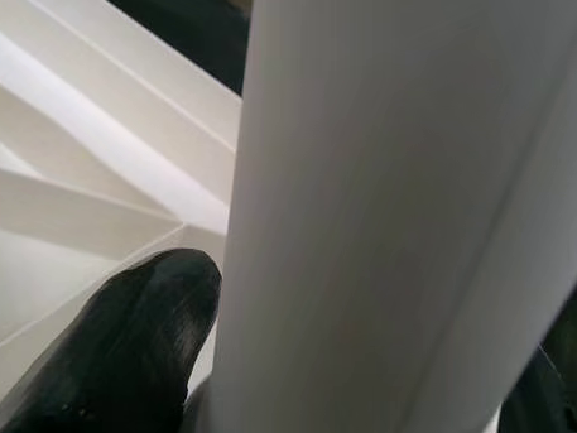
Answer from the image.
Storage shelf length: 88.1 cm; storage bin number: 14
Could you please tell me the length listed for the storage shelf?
88.1 cm

What's the depth to point (144, 400)?
0.067 m

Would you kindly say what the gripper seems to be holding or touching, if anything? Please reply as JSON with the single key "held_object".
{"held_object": "smooth, pale grey or white object"}

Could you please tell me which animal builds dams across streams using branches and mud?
The beaver

How far off is the spot @ (426, 169) from whoever took this picture?
0.050 m

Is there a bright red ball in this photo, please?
No, there isn't.

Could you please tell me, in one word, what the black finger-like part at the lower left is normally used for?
Gripping

